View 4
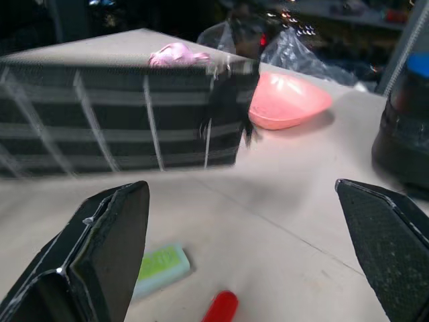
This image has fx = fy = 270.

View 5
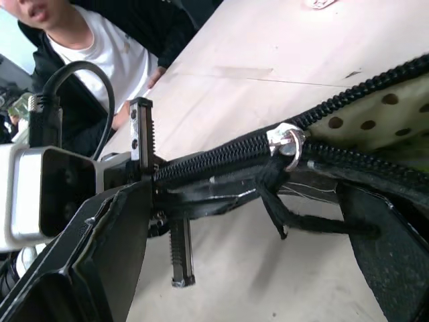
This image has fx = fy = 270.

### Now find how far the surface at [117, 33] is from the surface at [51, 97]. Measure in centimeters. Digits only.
80.8

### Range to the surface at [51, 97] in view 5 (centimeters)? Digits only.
13.7

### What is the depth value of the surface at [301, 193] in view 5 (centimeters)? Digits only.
9.7

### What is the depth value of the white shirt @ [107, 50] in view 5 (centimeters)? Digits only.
81.9

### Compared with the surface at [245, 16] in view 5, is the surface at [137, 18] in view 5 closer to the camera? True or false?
False

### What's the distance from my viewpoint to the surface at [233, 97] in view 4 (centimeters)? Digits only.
16.8

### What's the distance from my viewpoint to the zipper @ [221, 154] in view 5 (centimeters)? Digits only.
9.5

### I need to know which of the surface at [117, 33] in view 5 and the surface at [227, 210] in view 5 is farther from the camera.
surface at [117, 33] in view 5

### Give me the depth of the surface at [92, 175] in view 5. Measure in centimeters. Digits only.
14.3

